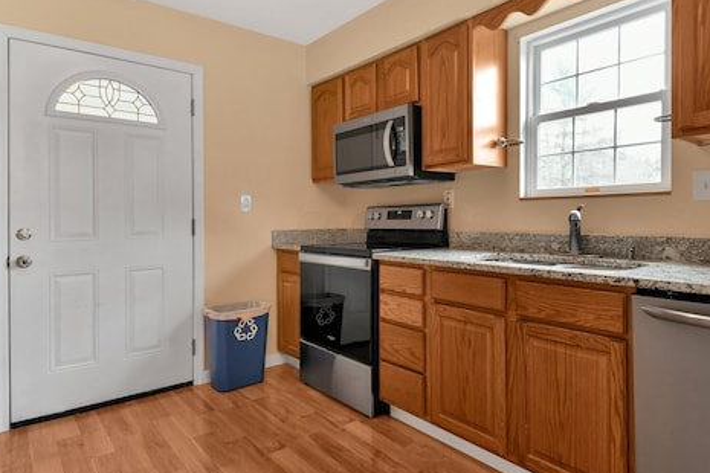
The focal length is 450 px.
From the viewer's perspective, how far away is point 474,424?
1.96 m

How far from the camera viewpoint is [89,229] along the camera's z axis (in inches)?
109

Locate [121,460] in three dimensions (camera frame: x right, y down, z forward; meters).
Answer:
(-1.06, 1.02, 2.20)

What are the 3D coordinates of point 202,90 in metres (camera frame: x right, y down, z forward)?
(-1.02, -0.99, 3.13)

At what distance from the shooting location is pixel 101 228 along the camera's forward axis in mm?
2805

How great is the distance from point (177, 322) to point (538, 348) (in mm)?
2320

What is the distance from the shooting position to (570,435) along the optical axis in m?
1.58

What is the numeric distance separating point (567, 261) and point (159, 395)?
8.36ft

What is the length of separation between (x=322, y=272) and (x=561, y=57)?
184 cm

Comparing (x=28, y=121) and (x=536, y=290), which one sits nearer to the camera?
(x=536, y=290)

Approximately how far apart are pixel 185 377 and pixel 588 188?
107 inches

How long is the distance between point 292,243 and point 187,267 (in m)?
0.78

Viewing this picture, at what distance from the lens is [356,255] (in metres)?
2.56

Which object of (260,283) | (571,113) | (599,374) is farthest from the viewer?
(260,283)

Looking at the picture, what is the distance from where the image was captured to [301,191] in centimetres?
363

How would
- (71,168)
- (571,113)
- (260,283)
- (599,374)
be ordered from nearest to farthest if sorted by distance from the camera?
(599,374), (571,113), (71,168), (260,283)

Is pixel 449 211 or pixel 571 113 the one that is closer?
pixel 571 113

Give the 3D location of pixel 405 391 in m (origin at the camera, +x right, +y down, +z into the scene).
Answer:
(0.26, 0.79, 2.32)

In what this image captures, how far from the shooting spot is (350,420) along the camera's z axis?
8.20ft

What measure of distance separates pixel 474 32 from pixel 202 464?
2474 millimetres

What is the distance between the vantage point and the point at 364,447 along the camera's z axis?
2194 millimetres

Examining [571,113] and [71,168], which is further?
[71,168]

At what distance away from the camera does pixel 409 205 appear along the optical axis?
3048 mm
